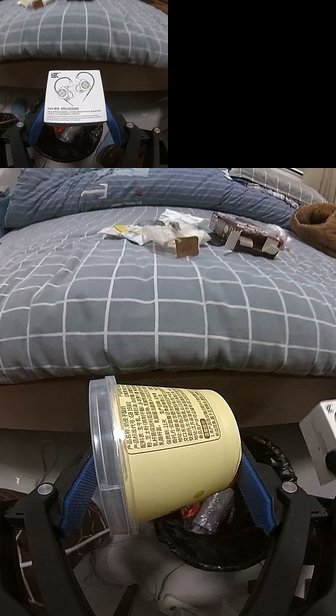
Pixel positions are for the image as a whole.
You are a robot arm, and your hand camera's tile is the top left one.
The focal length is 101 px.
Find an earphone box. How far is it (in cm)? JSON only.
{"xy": [74, 95], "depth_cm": 11.5}
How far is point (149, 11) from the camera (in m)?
0.291
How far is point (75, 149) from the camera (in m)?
0.343
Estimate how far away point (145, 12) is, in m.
0.270
